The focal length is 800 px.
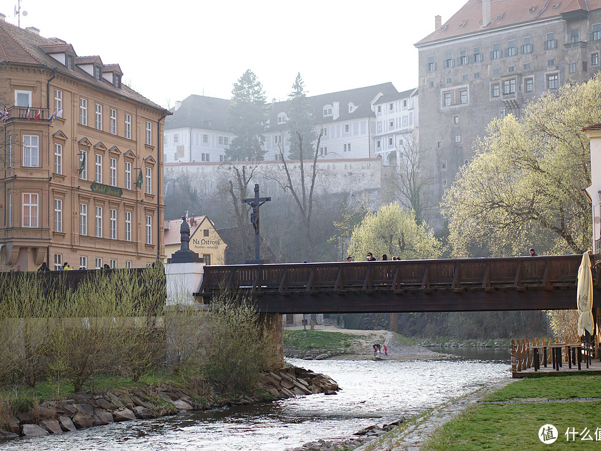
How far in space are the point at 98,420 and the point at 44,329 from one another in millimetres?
3795

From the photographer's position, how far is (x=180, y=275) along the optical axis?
105 feet

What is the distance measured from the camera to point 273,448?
1972 centimetres

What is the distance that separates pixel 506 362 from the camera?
163 feet

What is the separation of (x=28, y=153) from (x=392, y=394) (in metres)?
23.7

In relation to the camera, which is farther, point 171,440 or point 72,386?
point 72,386

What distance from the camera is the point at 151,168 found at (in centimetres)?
5411

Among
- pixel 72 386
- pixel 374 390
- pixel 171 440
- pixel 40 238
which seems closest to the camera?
pixel 171 440

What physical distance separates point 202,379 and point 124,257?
72.8 feet

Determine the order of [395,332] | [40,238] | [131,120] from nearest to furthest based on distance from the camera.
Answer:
1. [40,238]
2. [131,120]
3. [395,332]

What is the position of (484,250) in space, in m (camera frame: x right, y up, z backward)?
(17.33, -2.39, -74.87)

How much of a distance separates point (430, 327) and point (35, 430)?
58.9 metres

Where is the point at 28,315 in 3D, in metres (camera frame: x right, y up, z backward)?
(-9.02, -2.98, -26.46)

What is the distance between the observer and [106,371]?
2802 cm

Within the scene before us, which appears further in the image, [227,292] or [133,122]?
[133,122]

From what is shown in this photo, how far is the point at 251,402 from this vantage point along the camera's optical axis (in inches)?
1174

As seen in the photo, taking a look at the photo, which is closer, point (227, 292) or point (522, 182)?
point (227, 292)

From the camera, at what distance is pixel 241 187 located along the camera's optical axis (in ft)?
220

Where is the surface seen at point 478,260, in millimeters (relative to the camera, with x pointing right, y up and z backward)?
(6389, -1247, -28482)

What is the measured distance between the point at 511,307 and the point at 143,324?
42.9ft

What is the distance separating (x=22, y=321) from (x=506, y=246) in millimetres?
37558

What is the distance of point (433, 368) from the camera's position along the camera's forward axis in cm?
4834

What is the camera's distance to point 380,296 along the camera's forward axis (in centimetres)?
2977
